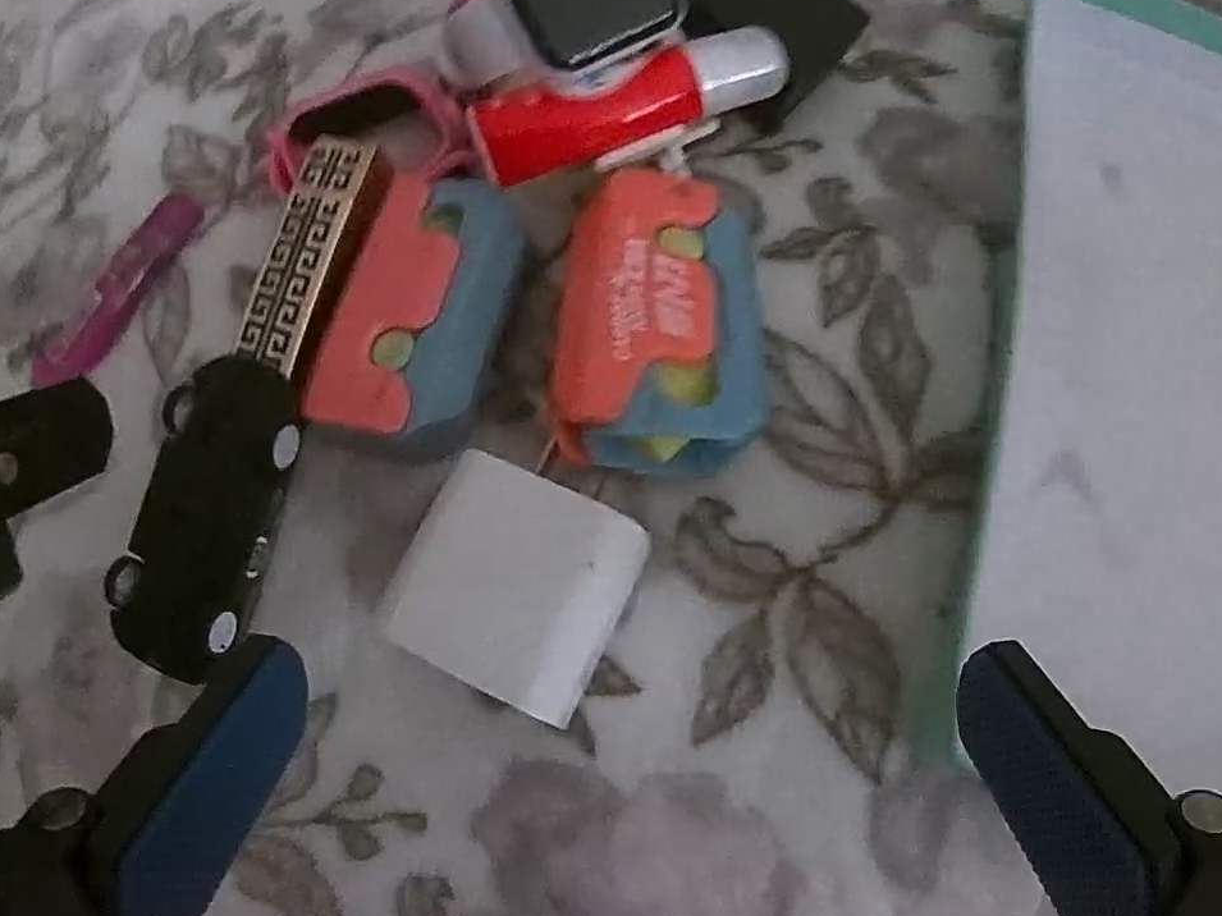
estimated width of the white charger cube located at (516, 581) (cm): 4.1
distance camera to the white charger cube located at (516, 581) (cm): 14.1
